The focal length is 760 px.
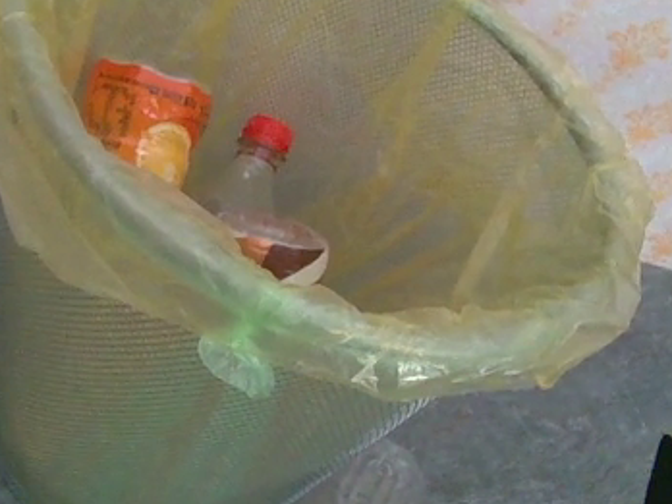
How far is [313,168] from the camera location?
0.472 m

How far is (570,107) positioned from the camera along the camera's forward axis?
0.364 meters

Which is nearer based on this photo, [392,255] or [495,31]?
[495,31]

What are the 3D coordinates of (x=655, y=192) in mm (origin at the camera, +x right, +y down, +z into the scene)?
(313, -61, 777)

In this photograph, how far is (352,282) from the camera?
1.581 ft

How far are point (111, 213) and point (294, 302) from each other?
0.057 meters

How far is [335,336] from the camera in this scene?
213mm

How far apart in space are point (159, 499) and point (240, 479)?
0.146 ft

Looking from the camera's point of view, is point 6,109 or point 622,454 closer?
point 6,109

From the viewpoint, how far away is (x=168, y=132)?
1.191ft

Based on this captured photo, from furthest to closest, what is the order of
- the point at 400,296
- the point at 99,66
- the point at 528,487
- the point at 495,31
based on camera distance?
the point at 528,487
the point at 400,296
the point at 495,31
the point at 99,66

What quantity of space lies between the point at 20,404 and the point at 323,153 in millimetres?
225

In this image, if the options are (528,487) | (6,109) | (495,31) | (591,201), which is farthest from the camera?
(528,487)

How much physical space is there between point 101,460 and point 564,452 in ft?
1.358

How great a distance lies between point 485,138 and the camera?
0.400 m

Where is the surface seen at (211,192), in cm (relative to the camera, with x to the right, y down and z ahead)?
(-7.4, -3.6, 44.7)

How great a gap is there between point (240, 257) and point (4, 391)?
0.220 metres

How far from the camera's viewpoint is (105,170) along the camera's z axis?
0.209 meters

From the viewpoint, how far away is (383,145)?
44.7cm

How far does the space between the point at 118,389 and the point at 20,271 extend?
0.234 feet

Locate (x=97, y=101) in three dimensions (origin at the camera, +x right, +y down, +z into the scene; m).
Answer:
(-0.117, -0.074, 0.360)

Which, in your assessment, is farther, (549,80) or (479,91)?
(479,91)

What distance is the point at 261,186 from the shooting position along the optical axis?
0.448 m
